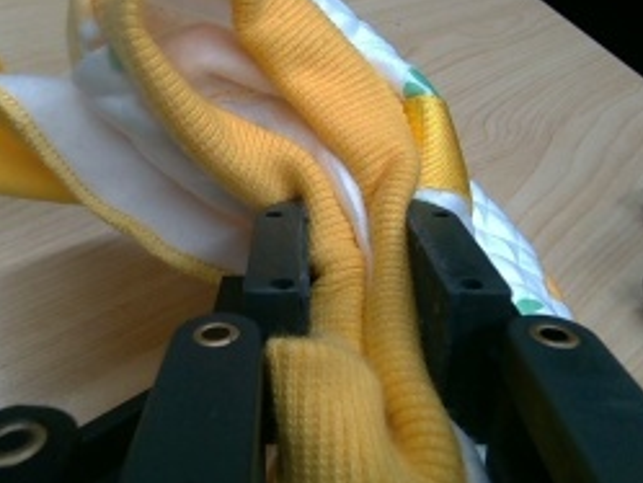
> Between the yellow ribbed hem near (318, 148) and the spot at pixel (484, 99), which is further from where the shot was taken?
The more distant is the spot at pixel (484, 99).
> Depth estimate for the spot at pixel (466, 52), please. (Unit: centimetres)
Maybe 36.9 cm.
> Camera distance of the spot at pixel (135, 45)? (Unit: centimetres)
The camera is 9.6 cm from the spot at pixel (135, 45).
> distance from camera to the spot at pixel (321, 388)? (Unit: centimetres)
7.3 cm or so.
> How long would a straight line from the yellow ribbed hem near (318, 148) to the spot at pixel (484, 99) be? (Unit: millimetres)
It comes to 253 mm.
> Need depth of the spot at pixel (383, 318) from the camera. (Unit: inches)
The camera is 3.6 in from the spot at pixel (383, 318).
